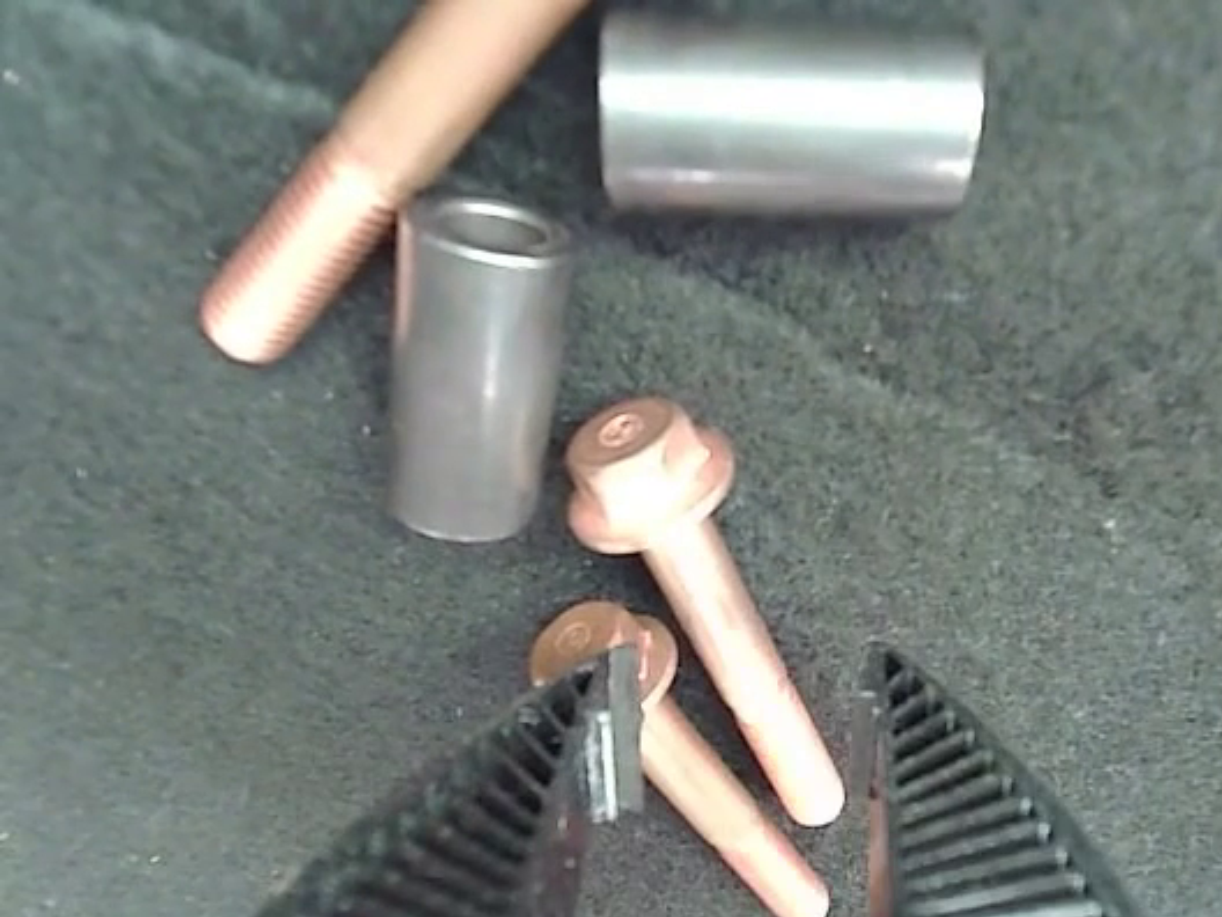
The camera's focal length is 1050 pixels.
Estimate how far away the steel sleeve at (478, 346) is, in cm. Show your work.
Real span ~ 4.0 cm
Endpoints: (467, 543), (487, 198)
Span in the image = sqrt((487 - 467)**2 + (543 - 198)**2) = 346 px
Distance = focal length * real span / span in the image = 1050 * 4.0 / 346 = 12.1 cm
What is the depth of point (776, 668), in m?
0.14
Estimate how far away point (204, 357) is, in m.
0.13
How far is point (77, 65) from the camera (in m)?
0.11
